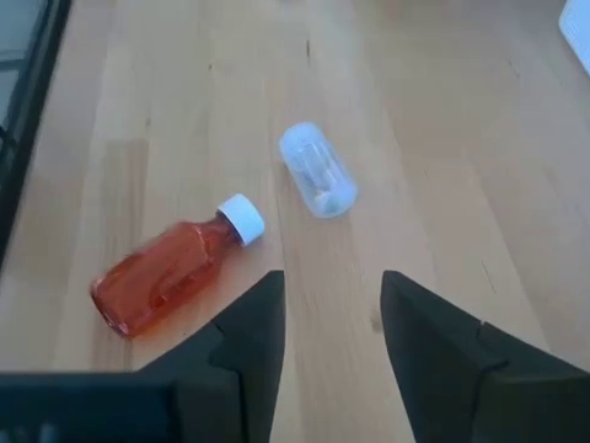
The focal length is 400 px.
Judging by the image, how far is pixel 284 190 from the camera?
10.93 inches

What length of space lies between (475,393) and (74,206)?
291 mm

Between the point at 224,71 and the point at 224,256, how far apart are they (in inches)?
6.80

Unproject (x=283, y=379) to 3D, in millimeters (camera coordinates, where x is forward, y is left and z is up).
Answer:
(216, 6, -85)

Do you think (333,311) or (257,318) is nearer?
(257,318)

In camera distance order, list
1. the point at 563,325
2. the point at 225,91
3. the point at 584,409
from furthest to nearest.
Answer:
the point at 225,91, the point at 563,325, the point at 584,409

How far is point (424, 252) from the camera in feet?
0.81

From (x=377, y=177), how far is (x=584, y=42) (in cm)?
20.8

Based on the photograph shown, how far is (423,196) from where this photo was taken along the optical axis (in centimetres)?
26.8

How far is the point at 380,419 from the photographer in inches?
7.97

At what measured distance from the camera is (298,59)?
342mm

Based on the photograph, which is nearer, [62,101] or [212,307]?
[212,307]

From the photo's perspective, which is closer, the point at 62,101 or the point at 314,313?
the point at 314,313

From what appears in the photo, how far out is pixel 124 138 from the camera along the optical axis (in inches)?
12.26

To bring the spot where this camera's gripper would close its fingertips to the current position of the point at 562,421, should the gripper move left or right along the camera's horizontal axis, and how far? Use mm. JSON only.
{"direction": "right", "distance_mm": 18}

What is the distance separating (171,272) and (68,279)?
0.270ft

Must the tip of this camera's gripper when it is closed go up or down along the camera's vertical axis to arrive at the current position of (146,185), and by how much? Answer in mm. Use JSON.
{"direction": "up", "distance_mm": 45}

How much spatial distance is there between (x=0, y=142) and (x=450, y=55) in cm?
36.5

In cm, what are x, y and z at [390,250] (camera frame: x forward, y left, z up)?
(25.0, -6.0, -1.8)

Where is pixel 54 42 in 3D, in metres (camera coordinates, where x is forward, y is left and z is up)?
(0.375, 0.225, 0.167)

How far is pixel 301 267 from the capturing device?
248mm

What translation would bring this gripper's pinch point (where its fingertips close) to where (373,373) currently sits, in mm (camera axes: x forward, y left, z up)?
(105, -30, -63)

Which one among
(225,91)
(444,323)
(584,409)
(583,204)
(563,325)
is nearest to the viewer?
(584,409)

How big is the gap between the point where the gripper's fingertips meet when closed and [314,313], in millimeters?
129

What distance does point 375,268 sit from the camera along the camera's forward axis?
0.24m

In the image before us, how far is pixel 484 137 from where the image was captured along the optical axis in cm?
28.8

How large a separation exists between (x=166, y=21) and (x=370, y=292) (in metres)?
0.32
